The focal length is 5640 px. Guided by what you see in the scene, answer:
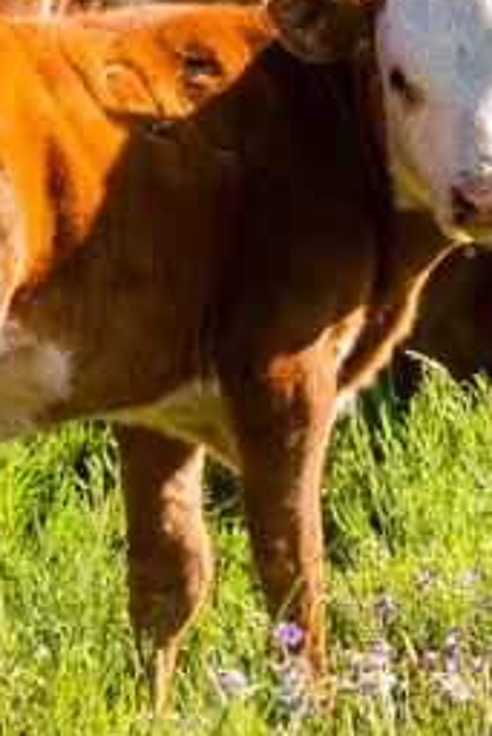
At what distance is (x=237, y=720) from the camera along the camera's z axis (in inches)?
375

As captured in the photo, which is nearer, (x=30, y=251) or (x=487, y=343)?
(x=30, y=251)

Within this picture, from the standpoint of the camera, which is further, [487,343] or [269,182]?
[487,343]

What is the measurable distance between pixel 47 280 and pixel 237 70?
1491 mm

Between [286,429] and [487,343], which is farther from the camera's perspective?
[487,343]

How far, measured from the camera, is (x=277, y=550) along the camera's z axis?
11.8 meters

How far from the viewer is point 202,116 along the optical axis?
12.1 metres

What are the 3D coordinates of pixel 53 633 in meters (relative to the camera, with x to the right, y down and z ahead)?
(-0.40, 0.55, 11.56)

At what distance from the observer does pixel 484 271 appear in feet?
47.9

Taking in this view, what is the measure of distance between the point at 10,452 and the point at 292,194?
199cm

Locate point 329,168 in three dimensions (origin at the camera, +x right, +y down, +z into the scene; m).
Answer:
(0.18, -0.44, 12.32)

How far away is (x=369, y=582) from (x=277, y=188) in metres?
0.90

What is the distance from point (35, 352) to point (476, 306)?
3651 millimetres

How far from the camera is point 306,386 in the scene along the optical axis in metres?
11.9

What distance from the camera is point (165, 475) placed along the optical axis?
12.8 metres

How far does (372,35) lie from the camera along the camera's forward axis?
12.5m

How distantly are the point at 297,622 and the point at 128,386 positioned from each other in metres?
0.63

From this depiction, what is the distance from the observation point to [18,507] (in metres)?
13.5

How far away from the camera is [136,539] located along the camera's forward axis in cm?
1259

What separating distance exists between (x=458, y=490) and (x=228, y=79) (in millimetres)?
1118

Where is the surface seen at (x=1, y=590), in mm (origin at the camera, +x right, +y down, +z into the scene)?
(-508, 463, 11719)
